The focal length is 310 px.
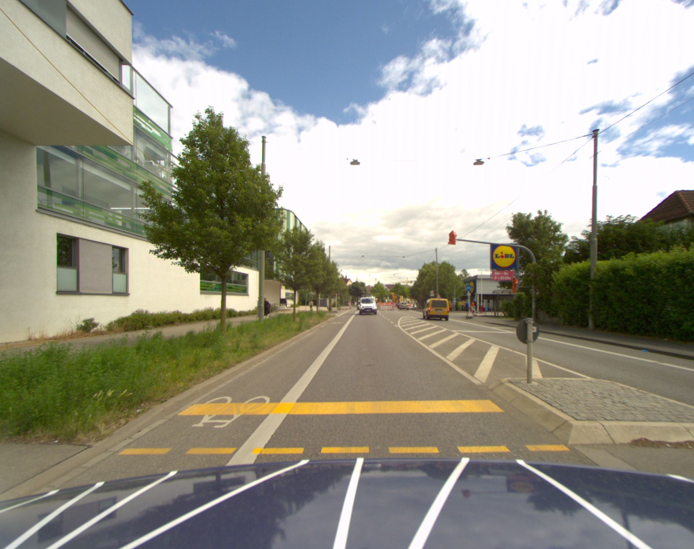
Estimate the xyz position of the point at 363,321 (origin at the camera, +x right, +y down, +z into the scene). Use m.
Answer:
(1.43, 3.77, 24.43)

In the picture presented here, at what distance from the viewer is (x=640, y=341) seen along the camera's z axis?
11239 millimetres

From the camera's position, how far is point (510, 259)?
29.6 m

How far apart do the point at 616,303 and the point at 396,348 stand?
10.8m

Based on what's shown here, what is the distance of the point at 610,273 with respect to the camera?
13.5 meters

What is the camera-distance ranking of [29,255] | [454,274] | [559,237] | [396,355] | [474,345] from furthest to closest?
[454,274], [559,237], [29,255], [474,345], [396,355]

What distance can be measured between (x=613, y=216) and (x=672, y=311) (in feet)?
32.9

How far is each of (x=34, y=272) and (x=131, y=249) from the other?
4777mm

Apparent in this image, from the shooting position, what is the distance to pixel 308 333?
15.3 meters

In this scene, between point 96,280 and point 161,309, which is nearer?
point 96,280

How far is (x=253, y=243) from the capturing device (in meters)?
9.79

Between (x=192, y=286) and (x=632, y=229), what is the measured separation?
2778cm

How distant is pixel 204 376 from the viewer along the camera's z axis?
658 centimetres

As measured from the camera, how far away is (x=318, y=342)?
12749mm

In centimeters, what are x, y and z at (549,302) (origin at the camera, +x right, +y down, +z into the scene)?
(1313, 184, 1935)

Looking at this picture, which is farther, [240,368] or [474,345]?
[474,345]

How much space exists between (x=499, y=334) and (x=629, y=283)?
558 cm

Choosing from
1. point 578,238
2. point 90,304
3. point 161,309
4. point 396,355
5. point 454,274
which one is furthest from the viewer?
point 454,274

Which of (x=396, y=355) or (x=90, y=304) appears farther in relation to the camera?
(x=90, y=304)

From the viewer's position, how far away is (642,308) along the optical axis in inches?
478

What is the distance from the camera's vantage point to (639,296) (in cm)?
1217

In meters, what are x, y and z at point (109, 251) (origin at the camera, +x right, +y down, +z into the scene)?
(-10.69, -0.98, 14.77)

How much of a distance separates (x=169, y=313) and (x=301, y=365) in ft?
43.2
